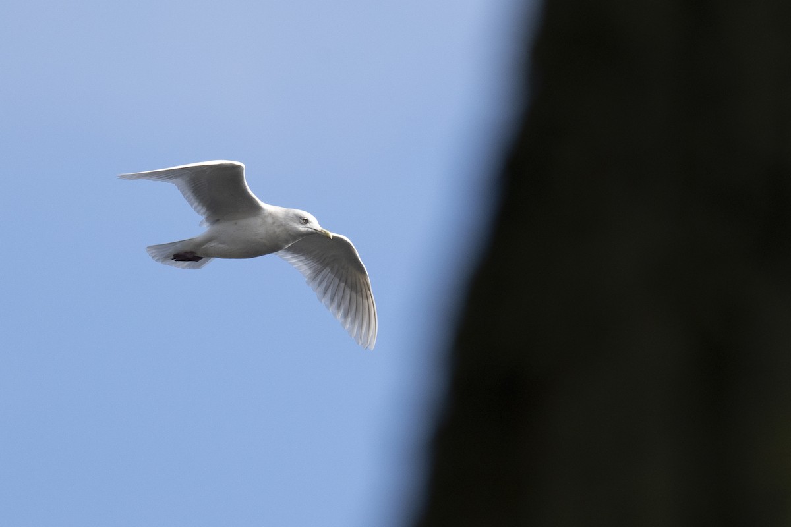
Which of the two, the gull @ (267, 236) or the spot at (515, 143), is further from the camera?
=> gull @ (267, 236)
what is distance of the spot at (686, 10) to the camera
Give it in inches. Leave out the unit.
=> 71.5
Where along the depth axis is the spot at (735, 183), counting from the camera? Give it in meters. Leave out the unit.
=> 1.813
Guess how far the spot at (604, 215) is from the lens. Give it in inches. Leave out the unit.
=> 71.0
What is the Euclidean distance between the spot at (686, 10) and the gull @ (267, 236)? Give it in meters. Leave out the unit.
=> 2.589
